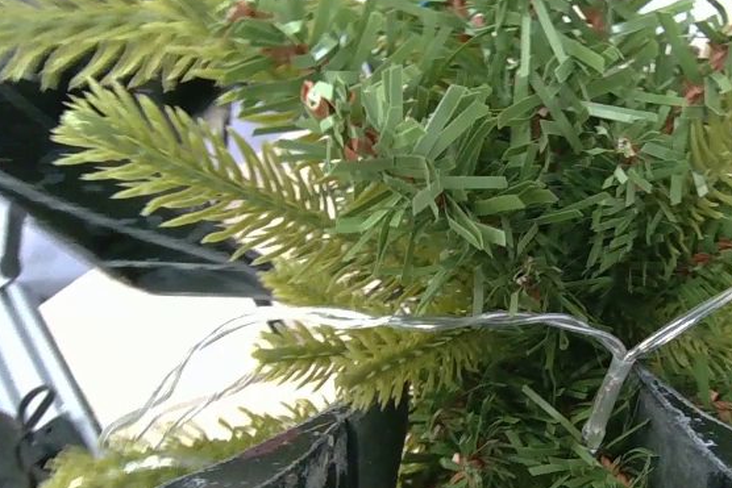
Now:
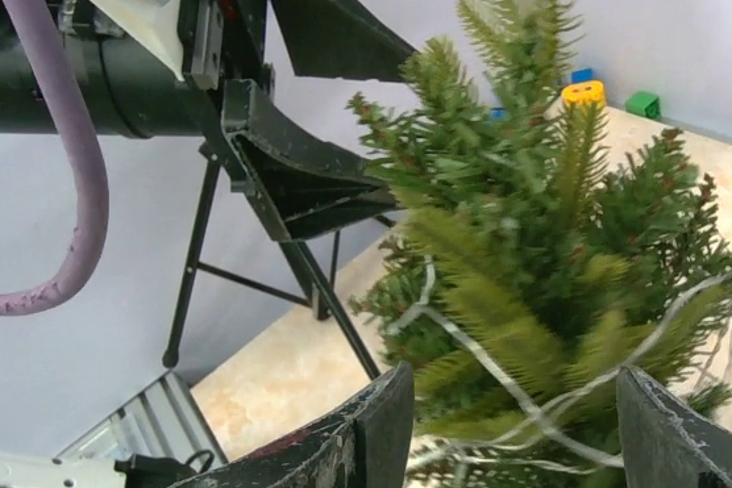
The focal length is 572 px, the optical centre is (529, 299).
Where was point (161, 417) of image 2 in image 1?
[0, 339]
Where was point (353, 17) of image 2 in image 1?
moved
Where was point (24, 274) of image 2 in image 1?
out of view
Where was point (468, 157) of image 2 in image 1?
moved
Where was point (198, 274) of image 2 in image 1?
hidden
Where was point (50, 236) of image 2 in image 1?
out of view
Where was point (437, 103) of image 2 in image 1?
moved
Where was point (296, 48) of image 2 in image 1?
out of view
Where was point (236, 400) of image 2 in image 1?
[97, 323]
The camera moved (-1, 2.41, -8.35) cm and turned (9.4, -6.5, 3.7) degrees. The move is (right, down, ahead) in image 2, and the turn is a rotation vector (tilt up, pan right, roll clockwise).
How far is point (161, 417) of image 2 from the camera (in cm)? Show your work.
Same point in image 1: (0, 339)
Lens distortion: too large to triangulate
Depth ≈ 70.0 cm
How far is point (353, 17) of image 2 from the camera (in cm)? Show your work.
Same point in image 1: it moved, so can't triangulate
Depth ≈ 28.4 cm
